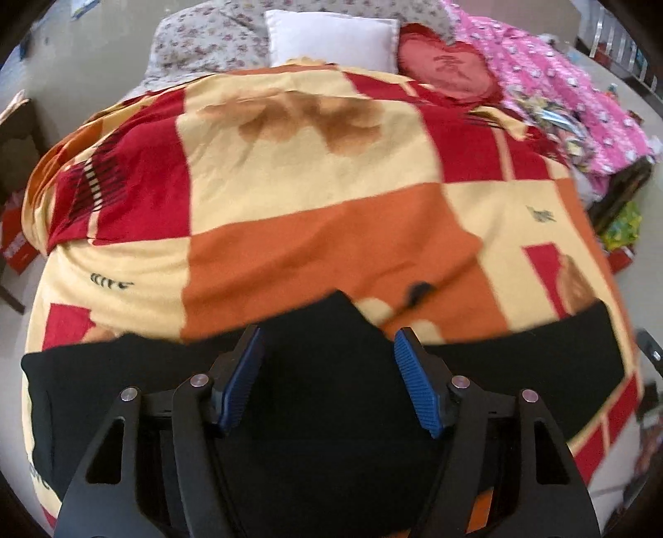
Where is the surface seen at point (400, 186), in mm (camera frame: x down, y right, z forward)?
(-81, 69, 228)

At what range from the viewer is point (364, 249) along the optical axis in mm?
200

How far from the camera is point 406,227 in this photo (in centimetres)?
21.1

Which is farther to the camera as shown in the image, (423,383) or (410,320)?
(410,320)

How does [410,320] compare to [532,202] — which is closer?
[410,320]

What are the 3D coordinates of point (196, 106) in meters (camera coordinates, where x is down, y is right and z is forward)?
(-0.214, -0.170, 0.247)

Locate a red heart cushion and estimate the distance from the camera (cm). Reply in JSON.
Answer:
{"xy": [448, 70], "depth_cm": 55.6}

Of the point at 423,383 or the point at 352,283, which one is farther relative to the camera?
the point at 352,283

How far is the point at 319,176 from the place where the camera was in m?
0.227

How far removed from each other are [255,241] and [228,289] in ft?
0.153

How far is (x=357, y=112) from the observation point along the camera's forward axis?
223 mm

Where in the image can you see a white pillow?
[331,37]

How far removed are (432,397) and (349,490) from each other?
64mm

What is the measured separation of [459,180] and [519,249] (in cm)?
10.3

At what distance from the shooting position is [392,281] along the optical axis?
183 mm

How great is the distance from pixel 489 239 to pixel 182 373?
28.0 centimetres

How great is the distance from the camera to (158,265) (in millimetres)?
176

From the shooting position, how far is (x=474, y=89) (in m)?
0.565

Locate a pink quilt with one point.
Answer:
[571,95]

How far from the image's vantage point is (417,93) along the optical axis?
0.368 metres
